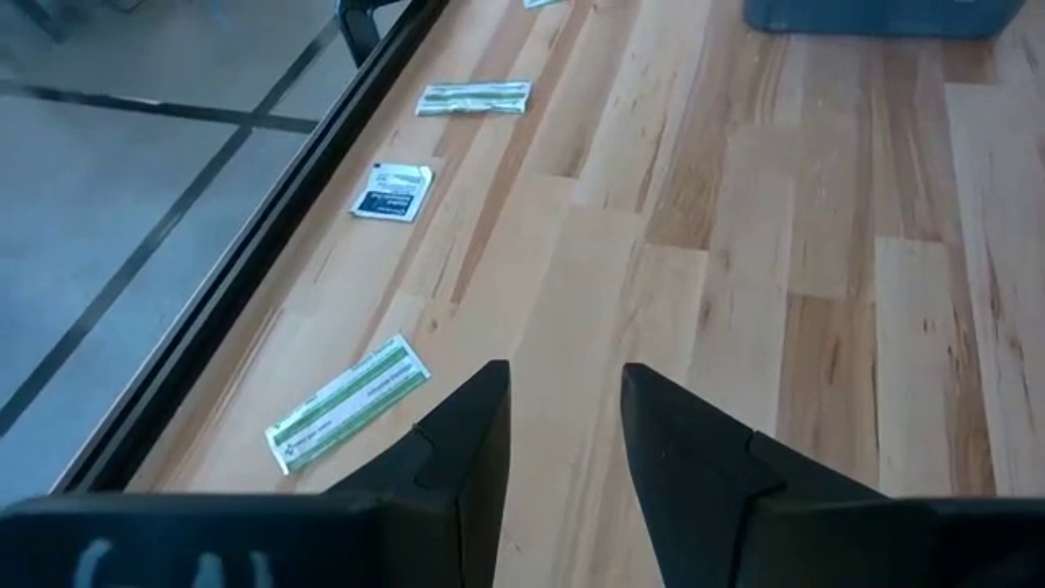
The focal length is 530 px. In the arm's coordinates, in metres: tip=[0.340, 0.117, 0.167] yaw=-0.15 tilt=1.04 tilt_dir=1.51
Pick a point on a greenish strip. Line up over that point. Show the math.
Greenish strip: pixel (317, 410)
Spot straight below the gripper: (606, 569)
Gap right in the picture: about -0.153 m
Gap up in the picture: about 0.084 m
Picture right, in the arm's axes = (cos(yaw), sin(yaw)) = (cos(-0.15), sin(-0.15)) = (0.989, -0.149)
Picture up, in the arm's axes = (-sin(yaw), cos(yaw)) = (0.149, 0.989)
Move = gap right * picture right + gap up * picture up = -0.153 * (0.989, -0.149) + 0.084 * (0.149, 0.989) = (-0.139, 0.106) m
Goal = tip + move = (0.340, 0.117) + (-0.139, 0.106) = (0.201, 0.223) m
Length of the move = sqrt((-0.139)^2 + 0.106^2) = 0.175 m
Lined up to begin with (within 0.02 m)? 0.175 >= 0.02, so no
